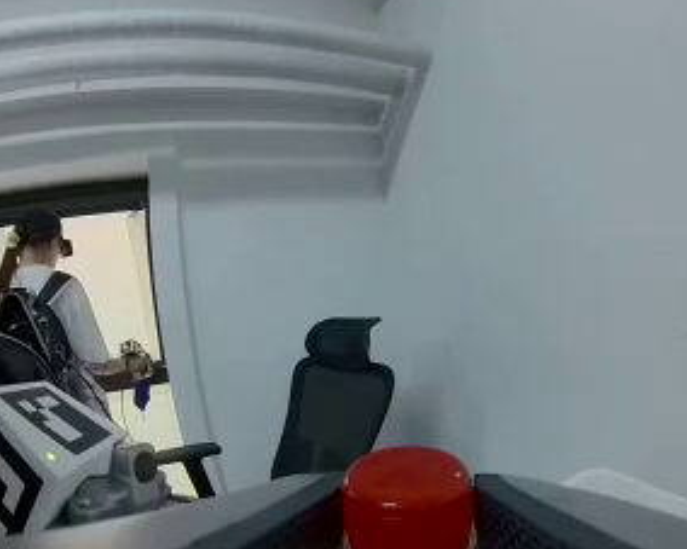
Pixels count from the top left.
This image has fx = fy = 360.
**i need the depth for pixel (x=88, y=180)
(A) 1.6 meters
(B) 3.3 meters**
(A) 1.6 meters

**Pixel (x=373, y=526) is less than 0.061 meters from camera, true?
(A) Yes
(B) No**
(B) No

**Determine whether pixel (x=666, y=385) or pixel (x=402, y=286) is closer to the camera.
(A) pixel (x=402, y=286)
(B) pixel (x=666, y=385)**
(B) pixel (x=666, y=385)

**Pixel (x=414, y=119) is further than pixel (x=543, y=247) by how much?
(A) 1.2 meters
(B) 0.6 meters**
(B) 0.6 meters

